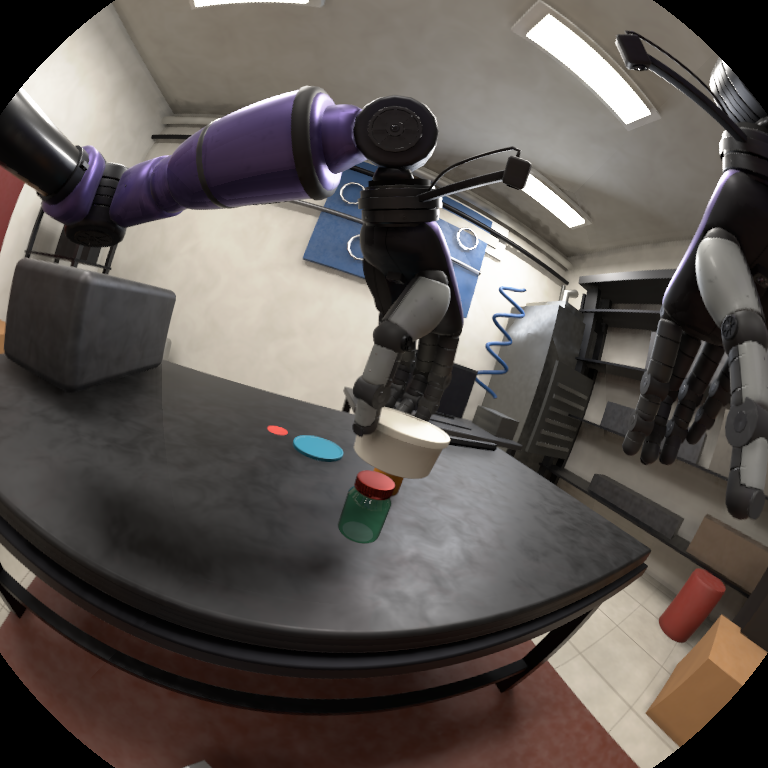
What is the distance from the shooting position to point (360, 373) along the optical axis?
123.82 inches

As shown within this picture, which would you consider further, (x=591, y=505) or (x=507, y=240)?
(x=507, y=240)

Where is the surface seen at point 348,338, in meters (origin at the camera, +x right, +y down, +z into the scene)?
(-0.387, -0.496, 3.040)

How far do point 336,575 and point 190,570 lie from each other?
17.8 centimetres

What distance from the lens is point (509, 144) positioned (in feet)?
6.279

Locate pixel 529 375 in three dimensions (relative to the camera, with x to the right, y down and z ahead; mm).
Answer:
(1580, -92, 2793)

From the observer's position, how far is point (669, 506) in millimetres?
1491

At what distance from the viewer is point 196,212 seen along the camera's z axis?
7.587 ft

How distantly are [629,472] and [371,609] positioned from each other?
323.0 centimetres

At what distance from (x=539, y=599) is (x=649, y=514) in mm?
2503

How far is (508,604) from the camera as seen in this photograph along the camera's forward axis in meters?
0.293

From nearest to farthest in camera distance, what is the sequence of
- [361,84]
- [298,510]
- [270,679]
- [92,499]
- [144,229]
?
[92,499], [298,510], [270,679], [361,84], [144,229]

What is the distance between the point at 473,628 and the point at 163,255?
149.55 inches

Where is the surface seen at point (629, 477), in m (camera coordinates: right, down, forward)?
(2.564, 0.977, 2.049)

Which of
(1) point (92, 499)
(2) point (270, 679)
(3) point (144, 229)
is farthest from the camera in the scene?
(3) point (144, 229)

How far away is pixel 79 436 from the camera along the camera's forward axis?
0.913ft

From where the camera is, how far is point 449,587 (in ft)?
1.049

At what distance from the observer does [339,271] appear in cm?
287.5

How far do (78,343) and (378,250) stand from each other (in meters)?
0.655

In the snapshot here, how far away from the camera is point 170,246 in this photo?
7.590 feet

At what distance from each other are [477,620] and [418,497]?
0.336 m

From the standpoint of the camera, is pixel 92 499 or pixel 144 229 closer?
pixel 92 499
